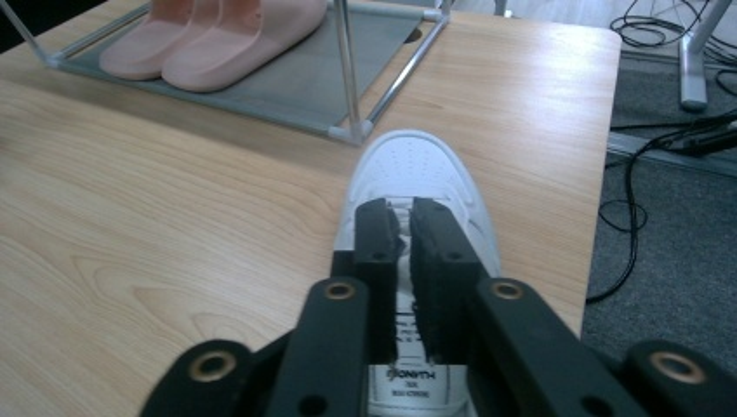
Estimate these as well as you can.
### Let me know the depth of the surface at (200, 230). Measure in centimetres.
roughly 30.9 centimetres

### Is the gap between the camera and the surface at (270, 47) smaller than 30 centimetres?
no

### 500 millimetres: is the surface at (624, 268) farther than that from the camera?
yes

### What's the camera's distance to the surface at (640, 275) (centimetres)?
roughly 91.7 centimetres

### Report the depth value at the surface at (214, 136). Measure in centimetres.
roughly 38.7 centimetres

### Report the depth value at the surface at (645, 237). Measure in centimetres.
roughly 97.8 centimetres

